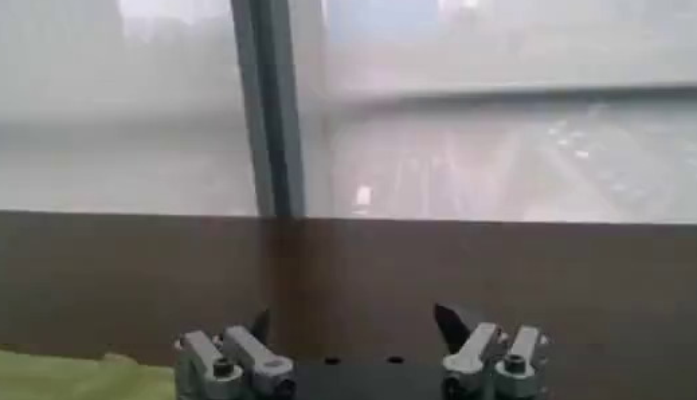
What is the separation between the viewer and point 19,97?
836 millimetres

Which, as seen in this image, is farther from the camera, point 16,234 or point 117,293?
point 16,234

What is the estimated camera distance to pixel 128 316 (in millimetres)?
443

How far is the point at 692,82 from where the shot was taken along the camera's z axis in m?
0.683

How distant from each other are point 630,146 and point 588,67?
14.8 cm

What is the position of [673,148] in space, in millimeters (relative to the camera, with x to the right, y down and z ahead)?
(520, -82, 713)

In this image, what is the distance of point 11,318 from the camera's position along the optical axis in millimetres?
448

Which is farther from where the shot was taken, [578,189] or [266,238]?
[578,189]

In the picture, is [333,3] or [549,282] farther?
[333,3]

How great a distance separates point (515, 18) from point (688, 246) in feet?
1.331

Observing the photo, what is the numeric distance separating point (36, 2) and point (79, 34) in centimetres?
9.2

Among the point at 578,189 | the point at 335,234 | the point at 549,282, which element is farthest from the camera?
the point at 578,189

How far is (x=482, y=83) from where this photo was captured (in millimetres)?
732

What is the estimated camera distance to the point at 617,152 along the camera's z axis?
728 millimetres

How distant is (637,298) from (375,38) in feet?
1.745

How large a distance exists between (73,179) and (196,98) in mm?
332

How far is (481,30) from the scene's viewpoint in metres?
0.708

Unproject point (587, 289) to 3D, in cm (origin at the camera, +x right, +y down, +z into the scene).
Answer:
(24.3, 9.1, 45.0)

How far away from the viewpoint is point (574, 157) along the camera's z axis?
0.741 m

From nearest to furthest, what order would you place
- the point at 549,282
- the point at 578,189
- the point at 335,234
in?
the point at 549,282 → the point at 335,234 → the point at 578,189

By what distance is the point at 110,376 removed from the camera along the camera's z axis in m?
0.360

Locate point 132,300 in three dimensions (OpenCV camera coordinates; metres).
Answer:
(-0.240, 0.111, 0.474)

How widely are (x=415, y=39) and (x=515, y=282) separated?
1.447 ft
